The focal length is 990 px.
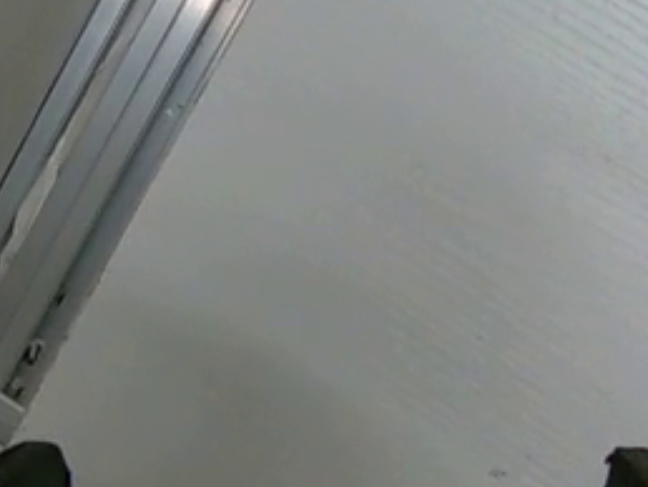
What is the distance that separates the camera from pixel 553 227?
32.4 cm

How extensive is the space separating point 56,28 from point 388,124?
12.7cm

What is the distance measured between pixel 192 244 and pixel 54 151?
0.230 ft

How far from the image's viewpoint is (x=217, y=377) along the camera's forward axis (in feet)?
1.14

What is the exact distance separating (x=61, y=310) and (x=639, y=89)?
21.9cm

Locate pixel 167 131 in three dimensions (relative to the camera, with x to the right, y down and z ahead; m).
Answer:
(-0.054, -0.038, 0.348)

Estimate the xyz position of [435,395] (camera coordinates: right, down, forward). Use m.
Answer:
(0.038, 0.052, 0.334)

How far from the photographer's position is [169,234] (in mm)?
348

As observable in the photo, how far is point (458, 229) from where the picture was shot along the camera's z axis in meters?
0.33

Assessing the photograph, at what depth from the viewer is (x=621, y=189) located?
31.9cm

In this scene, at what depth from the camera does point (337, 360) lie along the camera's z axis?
0.34 m

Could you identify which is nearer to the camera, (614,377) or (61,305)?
(614,377)

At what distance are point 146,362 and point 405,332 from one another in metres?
0.09

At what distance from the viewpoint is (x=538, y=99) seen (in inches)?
12.70

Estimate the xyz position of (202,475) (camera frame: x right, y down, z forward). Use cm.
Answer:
(-4.4, 8.4, 35.1)

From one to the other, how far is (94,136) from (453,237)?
0.13 meters

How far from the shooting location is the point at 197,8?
346mm

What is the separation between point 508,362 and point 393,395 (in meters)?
0.04

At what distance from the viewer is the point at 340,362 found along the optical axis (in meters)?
0.34
